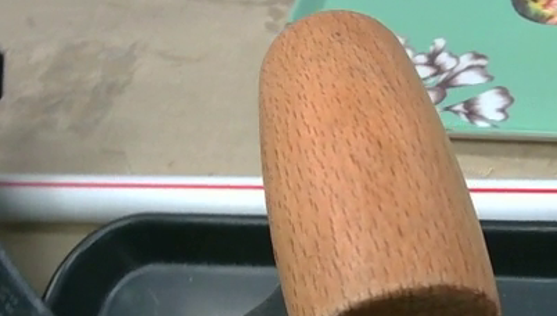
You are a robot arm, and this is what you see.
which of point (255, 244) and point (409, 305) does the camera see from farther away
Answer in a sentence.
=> Comparing point (409, 305) and point (255, 244), the more distant object is point (255, 244).
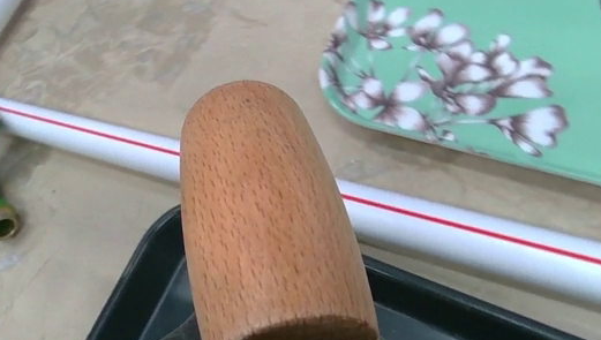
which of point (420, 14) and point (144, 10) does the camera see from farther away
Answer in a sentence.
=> Comparing point (144, 10) and point (420, 14), the more distant object is point (144, 10).
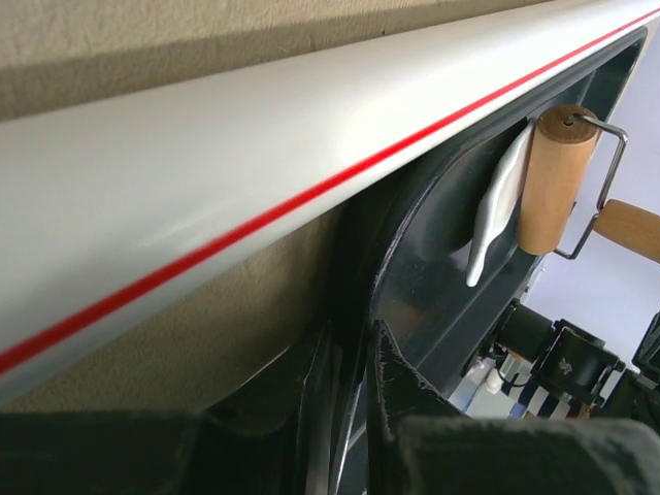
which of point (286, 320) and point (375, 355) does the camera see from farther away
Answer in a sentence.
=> Comparing point (375, 355) and point (286, 320), the more distant object is point (286, 320).
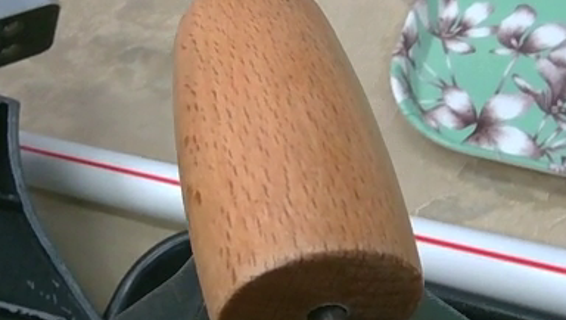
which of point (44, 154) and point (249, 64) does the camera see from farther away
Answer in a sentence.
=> Comparing point (249, 64) and point (44, 154), the more distant object is point (44, 154).
